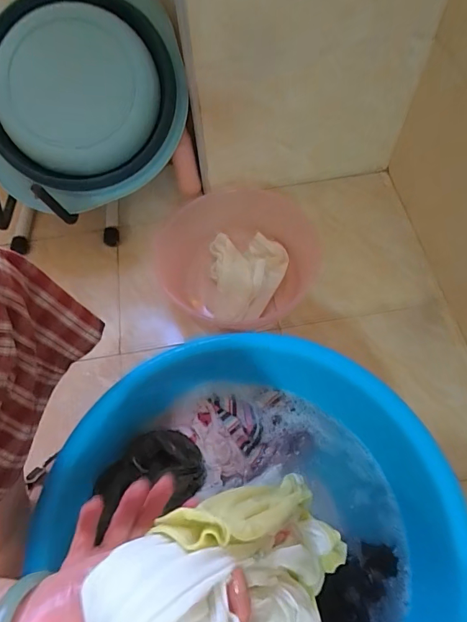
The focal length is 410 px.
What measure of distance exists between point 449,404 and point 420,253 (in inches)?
11.68

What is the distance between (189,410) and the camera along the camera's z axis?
0.62m

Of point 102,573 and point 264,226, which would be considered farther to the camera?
point 264,226

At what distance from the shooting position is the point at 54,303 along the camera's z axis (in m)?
0.46

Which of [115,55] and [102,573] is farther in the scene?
[115,55]

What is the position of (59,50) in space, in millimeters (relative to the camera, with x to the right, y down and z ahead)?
(-302, -453, 712)

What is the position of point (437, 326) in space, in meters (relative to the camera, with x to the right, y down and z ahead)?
(0.365, 0.027, 0.742)

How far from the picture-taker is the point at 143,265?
0.85 m

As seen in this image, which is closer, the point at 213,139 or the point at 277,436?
the point at 277,436

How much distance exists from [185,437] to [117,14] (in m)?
0.70

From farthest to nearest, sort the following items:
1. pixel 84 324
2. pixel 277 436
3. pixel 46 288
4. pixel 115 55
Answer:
pixel 115 55
pixel 277 436
pixel 84 324
pixel 46 288

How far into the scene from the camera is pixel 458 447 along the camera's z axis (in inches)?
25.39

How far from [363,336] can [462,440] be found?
0.23 metres

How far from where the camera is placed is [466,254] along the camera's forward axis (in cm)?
63.9

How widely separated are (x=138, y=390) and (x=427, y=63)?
0.74 meters

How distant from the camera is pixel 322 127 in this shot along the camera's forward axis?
85.3cm

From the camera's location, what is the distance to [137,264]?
0.85m

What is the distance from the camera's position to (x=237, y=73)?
2.326 feet

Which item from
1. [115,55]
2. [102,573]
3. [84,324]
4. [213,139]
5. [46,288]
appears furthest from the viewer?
[213,139]

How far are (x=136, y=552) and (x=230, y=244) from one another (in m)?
0.66

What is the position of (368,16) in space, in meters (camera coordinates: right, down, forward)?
(0.216, -0.471, 0.661)

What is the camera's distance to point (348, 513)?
566 millimetres

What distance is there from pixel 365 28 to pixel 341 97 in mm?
133
